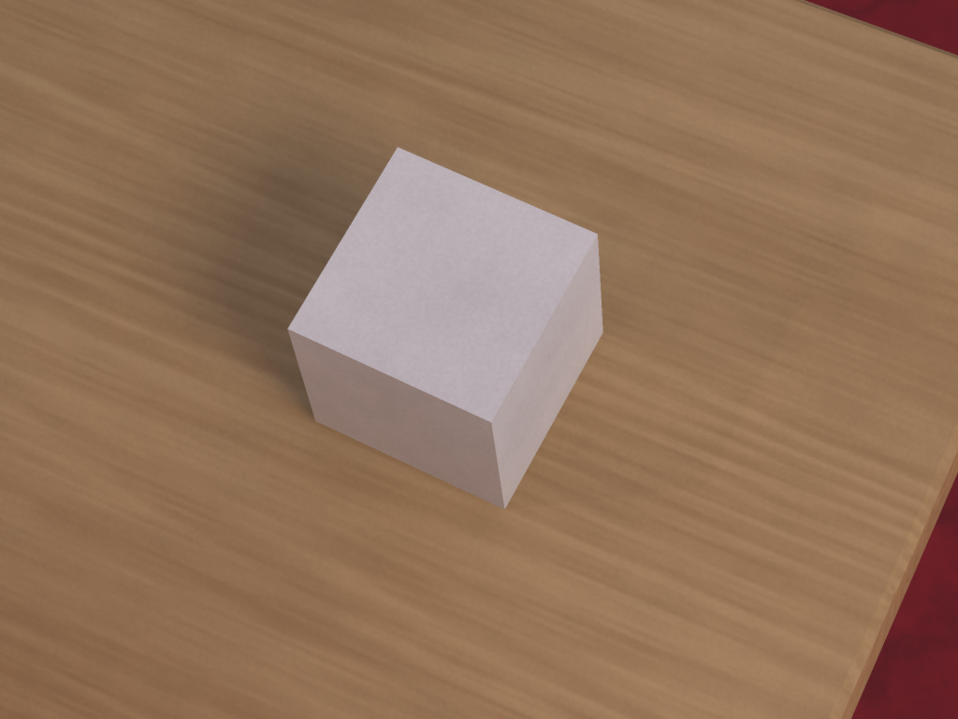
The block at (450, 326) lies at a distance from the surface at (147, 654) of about 3.3 inches.
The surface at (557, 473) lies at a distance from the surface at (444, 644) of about 1.5 inches.
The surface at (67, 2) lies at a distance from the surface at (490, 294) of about 5.2 inches.
